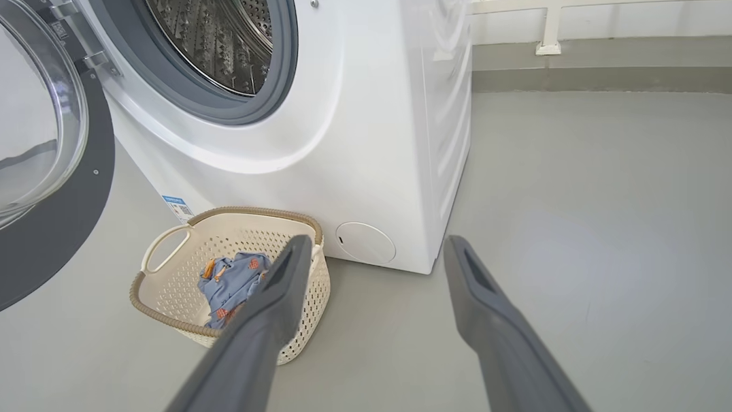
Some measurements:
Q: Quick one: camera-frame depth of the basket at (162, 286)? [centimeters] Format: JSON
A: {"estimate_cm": 53.8}
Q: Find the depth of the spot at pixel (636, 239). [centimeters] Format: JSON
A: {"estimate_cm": 53.6}
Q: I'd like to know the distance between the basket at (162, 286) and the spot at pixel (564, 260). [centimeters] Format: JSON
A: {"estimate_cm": 64.0}
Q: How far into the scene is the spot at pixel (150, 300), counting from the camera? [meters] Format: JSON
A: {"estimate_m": 0.509}
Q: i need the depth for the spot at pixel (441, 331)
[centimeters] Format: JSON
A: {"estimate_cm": 49.0}
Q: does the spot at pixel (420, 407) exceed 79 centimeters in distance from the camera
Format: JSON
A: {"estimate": false}
